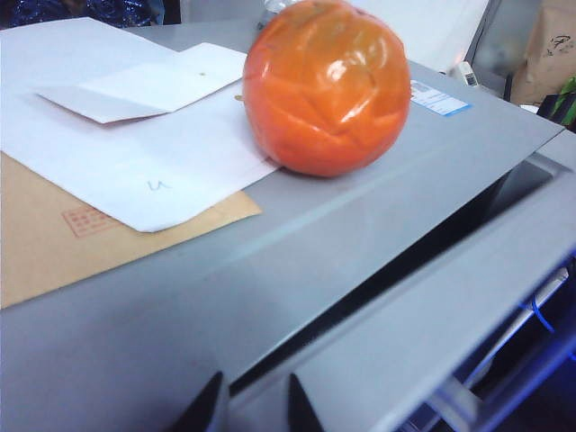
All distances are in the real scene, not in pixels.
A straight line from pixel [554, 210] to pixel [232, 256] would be 17.0 centimetres long.
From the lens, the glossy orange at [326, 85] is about 15.4 centimetres away.
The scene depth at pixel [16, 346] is 10.9 centimetres.
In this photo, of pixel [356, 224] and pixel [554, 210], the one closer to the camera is pixel [356, 224].
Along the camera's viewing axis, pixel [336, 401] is 11.2 centimetres out.
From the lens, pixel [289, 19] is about 16.5 centimetres away.
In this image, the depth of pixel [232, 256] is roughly 14.9 centimetres.
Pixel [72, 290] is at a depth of 12.6 centimetres.
